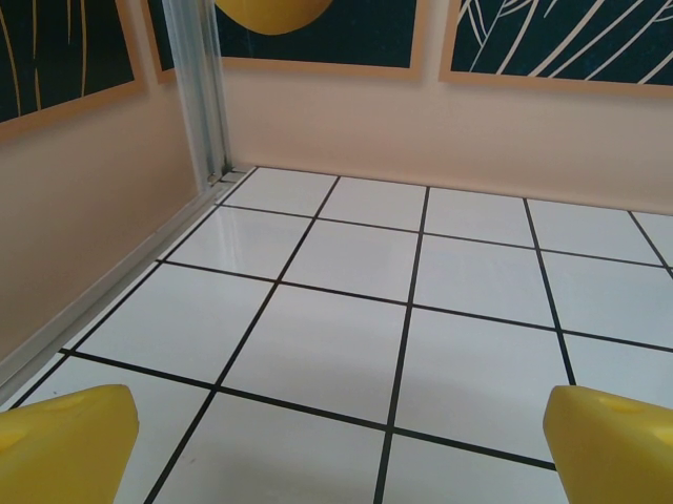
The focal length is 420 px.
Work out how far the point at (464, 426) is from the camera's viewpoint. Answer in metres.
0.217
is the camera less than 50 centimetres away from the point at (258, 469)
yes
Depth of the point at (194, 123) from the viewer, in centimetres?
48.5
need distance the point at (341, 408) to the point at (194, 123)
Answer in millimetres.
390
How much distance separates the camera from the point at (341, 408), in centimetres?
22.5
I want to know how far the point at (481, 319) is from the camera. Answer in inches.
11.2
